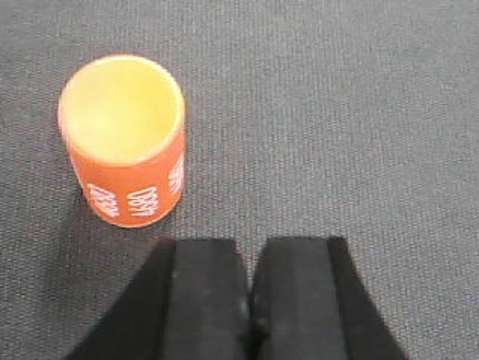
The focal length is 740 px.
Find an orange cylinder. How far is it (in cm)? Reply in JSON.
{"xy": [122, 104], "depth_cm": 27.0}
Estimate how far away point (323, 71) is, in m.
0.362
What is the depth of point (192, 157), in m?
0.338
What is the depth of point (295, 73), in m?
0.361
